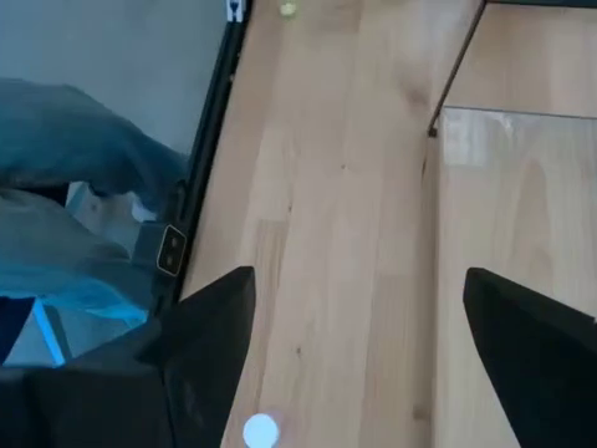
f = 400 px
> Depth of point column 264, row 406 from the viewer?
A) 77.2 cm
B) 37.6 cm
B)
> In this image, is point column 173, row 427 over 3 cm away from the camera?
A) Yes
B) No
A)
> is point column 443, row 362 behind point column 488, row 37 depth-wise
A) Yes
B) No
B)
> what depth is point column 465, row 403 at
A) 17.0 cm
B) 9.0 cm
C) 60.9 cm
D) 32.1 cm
D)
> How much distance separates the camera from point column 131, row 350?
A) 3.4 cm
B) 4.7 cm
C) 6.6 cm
C)
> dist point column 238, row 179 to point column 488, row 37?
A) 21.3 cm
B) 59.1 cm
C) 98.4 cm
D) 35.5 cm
D)
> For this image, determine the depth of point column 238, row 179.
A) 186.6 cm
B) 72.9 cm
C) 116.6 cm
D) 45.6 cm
D)
